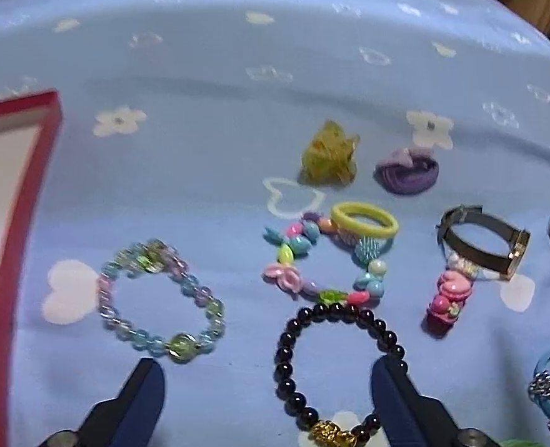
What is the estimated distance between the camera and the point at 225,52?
13.15 inches

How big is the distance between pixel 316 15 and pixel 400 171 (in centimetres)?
29.9

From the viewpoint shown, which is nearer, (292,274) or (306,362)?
(306,362)

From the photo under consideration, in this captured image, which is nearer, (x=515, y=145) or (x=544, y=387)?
(x=544, y=387)

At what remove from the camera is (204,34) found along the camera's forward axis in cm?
36.0

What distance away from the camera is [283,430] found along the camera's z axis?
0.129m

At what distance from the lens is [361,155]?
246 millimetres

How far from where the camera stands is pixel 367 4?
498mm

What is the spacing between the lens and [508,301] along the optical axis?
0.579 feet

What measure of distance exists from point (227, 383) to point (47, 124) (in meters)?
0.195

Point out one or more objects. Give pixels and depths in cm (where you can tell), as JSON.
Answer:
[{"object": "black bead bracelet", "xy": [335, 380]}, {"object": "colourful bead bracelet", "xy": [319, 261]}, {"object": "red-rimmed tray", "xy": [19, 234], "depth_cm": 16.3}, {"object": "pastel bead bracelet", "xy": [159, 299]}]

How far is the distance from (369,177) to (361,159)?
0.017 m

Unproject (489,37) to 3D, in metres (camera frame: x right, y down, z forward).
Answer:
(0.344, -0.311, 0.504)

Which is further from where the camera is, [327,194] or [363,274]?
[327,194]

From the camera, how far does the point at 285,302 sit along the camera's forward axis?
0.168m

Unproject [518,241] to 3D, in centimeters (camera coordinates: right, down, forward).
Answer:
(15.2, 0.7, 20.6)

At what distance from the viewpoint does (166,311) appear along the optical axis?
16.0cm

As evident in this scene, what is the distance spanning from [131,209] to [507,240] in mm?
223
